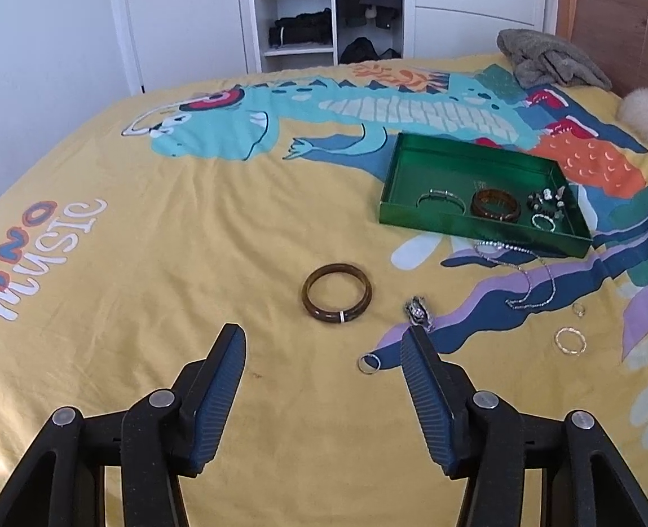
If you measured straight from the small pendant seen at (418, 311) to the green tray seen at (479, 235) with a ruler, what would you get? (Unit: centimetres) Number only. 15
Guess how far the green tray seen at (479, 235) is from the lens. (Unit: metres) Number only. 0.42
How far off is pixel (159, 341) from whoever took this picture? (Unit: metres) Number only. 0.33
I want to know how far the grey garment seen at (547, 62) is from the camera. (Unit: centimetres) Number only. 70
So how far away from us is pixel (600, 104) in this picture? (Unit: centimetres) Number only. 60
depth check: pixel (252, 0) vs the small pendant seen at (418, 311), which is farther pixel (252, 0)
